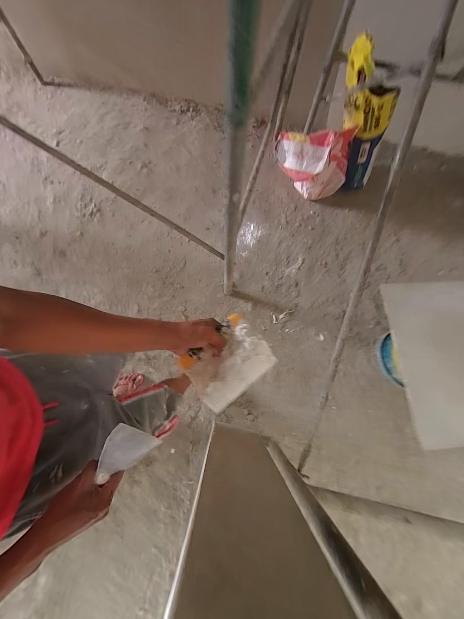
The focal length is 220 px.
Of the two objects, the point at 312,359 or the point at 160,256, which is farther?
the point at 160,256

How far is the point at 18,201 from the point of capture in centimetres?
138.4

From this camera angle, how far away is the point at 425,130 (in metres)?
1.312

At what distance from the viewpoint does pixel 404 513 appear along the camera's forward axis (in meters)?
0.606

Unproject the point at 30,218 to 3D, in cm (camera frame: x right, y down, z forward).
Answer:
(-122.4, -55.1, 133.8)

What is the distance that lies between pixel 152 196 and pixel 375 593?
1.751 m

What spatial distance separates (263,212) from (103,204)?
3.238 feet

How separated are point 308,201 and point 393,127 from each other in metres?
0.617

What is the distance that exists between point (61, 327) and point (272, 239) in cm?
122.4

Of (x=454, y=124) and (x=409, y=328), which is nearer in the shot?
(x=409, y=328)

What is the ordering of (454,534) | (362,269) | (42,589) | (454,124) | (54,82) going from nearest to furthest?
(362,269) → (454,534) → (42,589) → (454,124) → (54,82)

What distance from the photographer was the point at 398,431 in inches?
42.72

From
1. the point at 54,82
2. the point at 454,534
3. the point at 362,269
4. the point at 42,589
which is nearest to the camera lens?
the point at 362,269

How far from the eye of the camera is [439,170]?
152.2cm

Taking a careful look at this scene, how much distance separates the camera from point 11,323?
277 millimetres

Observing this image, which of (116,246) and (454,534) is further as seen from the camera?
(116,246)

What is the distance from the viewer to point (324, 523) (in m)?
0.454

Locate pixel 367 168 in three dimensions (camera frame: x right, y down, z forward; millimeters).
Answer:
(804, -834, 1305)

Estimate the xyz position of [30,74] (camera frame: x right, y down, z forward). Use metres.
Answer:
(-1.556, -1.816, 1.701)

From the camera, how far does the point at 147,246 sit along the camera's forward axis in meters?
1.346

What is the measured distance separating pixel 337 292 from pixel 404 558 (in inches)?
48.31

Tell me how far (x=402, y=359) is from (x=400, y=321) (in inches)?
5.94

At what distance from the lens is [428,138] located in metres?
1.358
